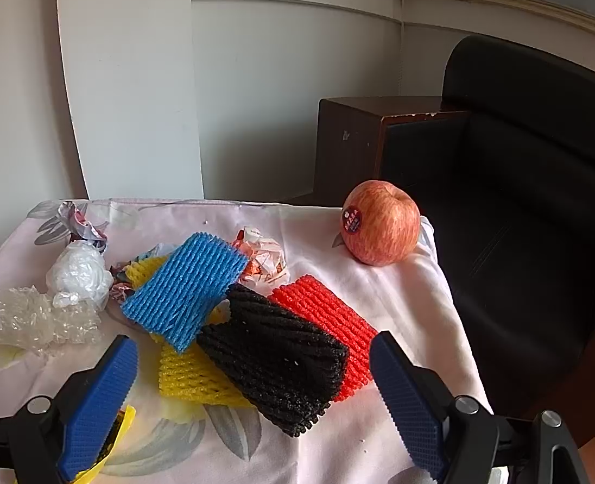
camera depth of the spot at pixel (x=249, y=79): 95.0 cm
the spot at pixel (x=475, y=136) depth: 86.2 cm
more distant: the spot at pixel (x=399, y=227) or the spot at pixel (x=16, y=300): The spot at pixel (x=399, y=227)
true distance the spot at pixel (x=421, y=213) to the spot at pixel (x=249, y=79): 65.2 cm
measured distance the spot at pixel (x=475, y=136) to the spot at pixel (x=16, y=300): 107.1 cm
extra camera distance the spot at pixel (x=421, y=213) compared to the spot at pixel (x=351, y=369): 53.7 cm
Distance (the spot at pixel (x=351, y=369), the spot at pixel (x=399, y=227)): 15.0 cm
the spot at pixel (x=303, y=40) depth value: 98.2 cm
